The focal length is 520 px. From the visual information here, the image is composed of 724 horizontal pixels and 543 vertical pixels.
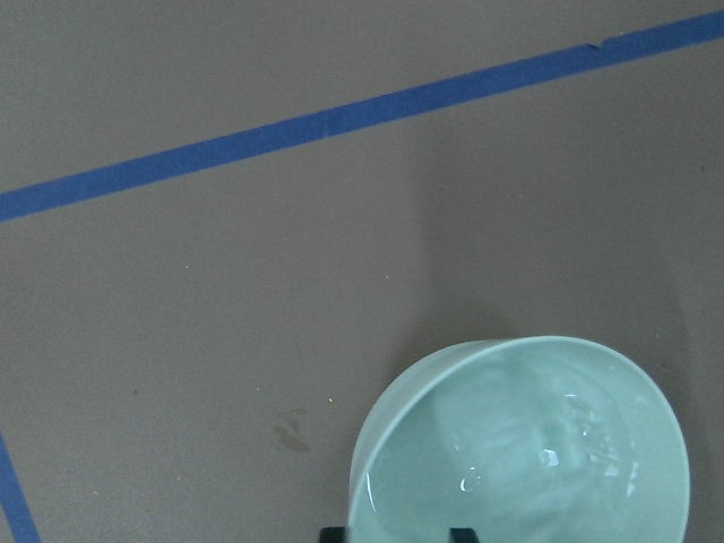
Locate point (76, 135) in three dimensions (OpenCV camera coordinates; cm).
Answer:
(-10.7, -5.2, 19.7)

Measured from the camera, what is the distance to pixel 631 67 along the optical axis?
203 mm

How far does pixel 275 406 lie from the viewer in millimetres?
215

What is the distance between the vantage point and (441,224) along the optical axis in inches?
8.17

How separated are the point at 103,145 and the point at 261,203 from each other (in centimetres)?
6.3

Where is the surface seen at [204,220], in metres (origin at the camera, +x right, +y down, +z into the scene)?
(-0.061, -0.021, 0.203)

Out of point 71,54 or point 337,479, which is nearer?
point 71,54

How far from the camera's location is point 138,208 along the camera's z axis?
20.2 cm

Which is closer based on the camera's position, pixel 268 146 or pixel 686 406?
pixel 268 146

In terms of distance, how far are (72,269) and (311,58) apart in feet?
0.403

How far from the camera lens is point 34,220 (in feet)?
0.658

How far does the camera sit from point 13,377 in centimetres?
20.9

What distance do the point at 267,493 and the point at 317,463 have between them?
0.025 m

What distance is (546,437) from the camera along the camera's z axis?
20.7 cm

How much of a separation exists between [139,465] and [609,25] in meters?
0.255

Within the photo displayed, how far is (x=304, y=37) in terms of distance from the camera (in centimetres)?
19.6

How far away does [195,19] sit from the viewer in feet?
0.634

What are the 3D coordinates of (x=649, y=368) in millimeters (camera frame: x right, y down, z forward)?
(121, 40, 220)

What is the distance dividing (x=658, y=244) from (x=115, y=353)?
22.3 centimetres

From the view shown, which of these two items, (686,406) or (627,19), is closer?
(627,19)

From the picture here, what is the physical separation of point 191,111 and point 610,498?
0.222 metres
